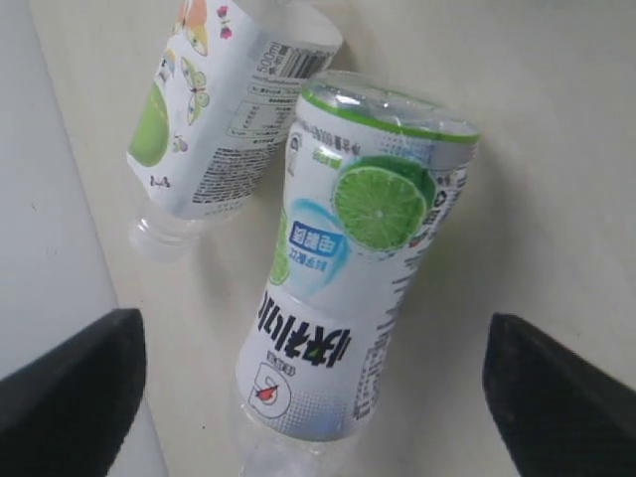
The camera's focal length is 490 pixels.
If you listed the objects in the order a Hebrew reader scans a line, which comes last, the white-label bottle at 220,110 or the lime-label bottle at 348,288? The white-label bottle.
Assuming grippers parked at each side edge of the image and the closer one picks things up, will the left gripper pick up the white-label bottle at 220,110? Yes.
